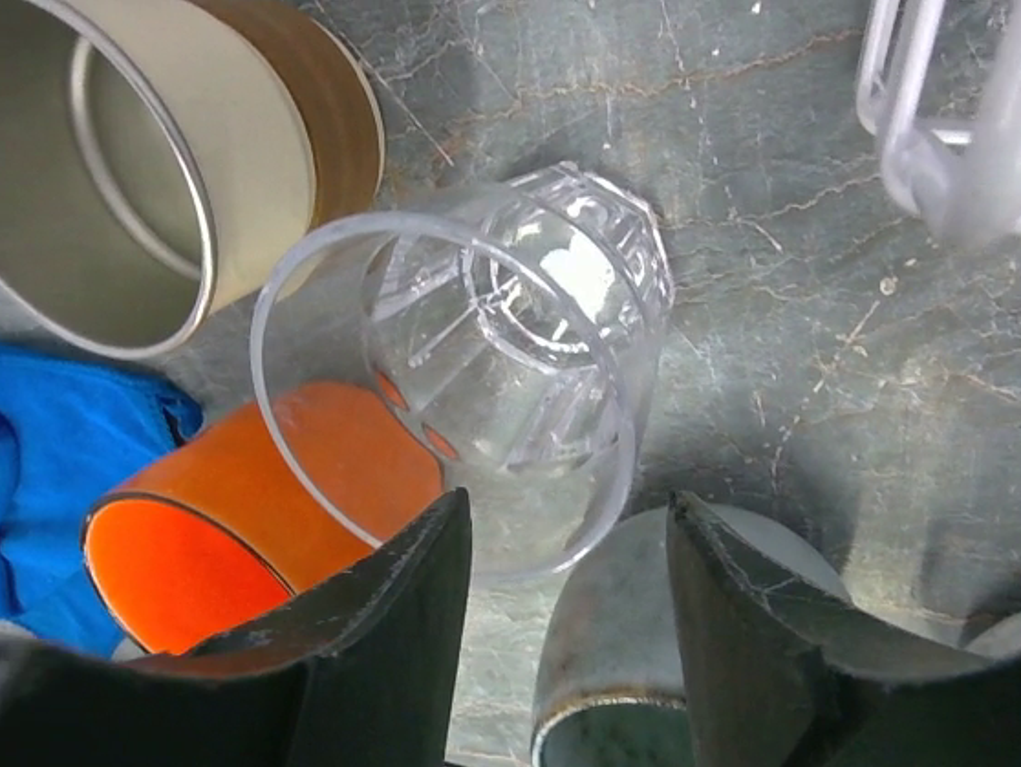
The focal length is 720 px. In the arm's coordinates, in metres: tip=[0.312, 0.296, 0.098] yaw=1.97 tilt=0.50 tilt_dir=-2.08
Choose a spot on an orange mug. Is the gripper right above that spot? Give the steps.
Orange mug: at (207, 548)
Going straight down, the gripper lands at: (651, 372)
Gap right in the picture ≈ -0.147 m
Gap up in the picture ≈ -0.070 m
Picture right, in the arm's axes = (cos(yaw), sin(yaw)) = (cos(1.97), sin(1.97)) = (-0.389, 0.921)
Picture up, in the arm's axes = (-sin(yaw), cos(yaw)) = (-0.921, -0.389)
Move = gap right × picture right + gap up × picture up = -0.147 × (-0.389, 0.921) + (-0.070) × (-0.921, -0.389) = (0.122, -0.108) m
Target = tip + move = (0.312, 0.296) + (0.122, -0.108) = (0.434, 0.188) m
Distance to move = √(0.122² + (-0.108)²) = 0.163 m
Lined up (within 0.02 m)? 0.163 ≥ 0.02, so no
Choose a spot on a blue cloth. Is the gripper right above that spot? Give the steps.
Blue cloth: at (77, 425)
Going straight down, the gripper lands at: (651, 372)
Gap right in the picture ≈ -0.262 m
Gap up in the picture ≈ -0.064 m
Picture right, in the arm's axes = (cos(yaw), sin(yaw)) = (cos(1.97), sin(1.97)) = (-0.389, 0.921)
Picture up, in the arm's axes = (-sin(yaw), cos(yaw)) = (-0.921, -0.389)
Move = gap right × picture right + gap up × picture up = -0.262 × (-0.389, 0.921) + (-0.064) × (-0.921, -0.389) = (0.161, -0.216) m
Target = tip + move = (0.312, 0.296) + (0.161, -0.216) = (0.473, 0.080) m
Distance to move = √(0.161² + (-0.216)²) = 0.269 m
Lined up (within 0.02 m)? 0.269 ≥ 0.02, so no
